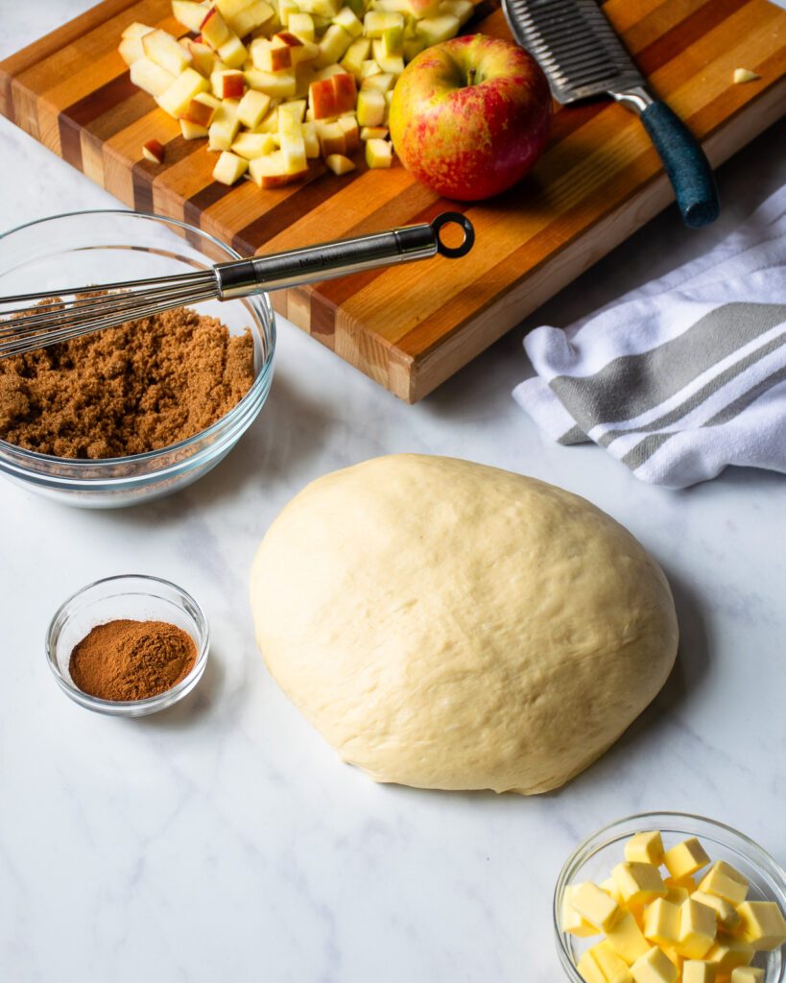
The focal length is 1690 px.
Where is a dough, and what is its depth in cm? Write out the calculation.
Position in the image: (460, 622)
Edge pixels: (253, 572), (666, 672)
Span in the image = √((666 − 253)² + (672 − 572)²) = 425 px
Actual span ≈ 18.5 cm
Depth = focal length × actual span / span in the image = 1690 × 18.5 / 425 = 73.6 cm
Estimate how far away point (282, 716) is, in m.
0.77
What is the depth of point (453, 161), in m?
0.85
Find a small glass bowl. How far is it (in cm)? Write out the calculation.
Position in the image: (134, 610)
Edge pixels: (46, 649), (205, 619)
Span in the image = √((205 − 46)² + (649 − 619)²) = 162 px
Actual span ≈ 7.5 cm
Depth = focal length × actual span / span in the image = 1690 × 7.5 / 162 = 78.2 cm
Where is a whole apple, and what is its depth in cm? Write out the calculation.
Position in the image: (470, 117)
Edge pixels: (423, 181), (520, 48)
Span in the image = √((520 − 423)² + (181 − 48)²) = 165 px
Actual span ≈ 8.3 cm
Depth = focal length × actual span / span in the image = 1690 × 8.3 / 165 = 85.0 cm
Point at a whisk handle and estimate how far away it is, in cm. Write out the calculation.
Position in the image: (342, 256)
Edge pixels: (218, 282), (473, 231)
Span in the image = √((473 − 218)² + (282 − 231)²) = 260 px
Actual span ≈ 12.2 cm
Depth = focal length × actual span / span in the image = 1690 × 12.2 / 260 = 79.3 cm
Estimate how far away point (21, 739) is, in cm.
76.0
